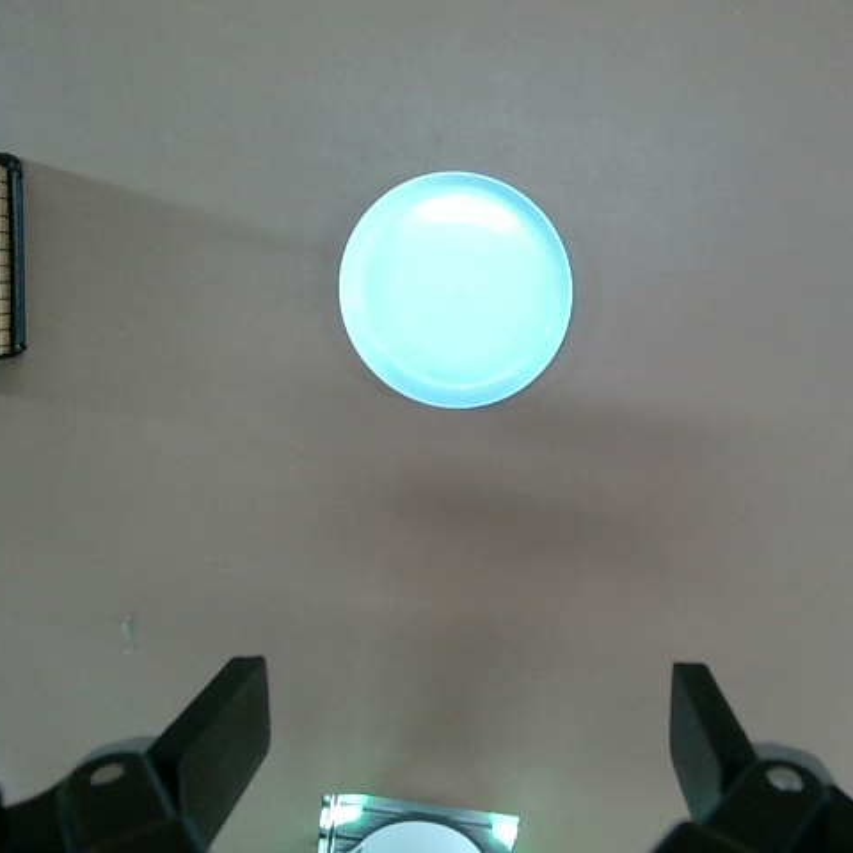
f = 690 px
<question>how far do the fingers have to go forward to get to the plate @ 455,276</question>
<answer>414 millimetres</answer>
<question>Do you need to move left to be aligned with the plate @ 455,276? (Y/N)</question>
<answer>Y</answer>
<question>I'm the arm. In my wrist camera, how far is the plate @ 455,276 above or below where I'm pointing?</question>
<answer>137 millimetres up</answer>
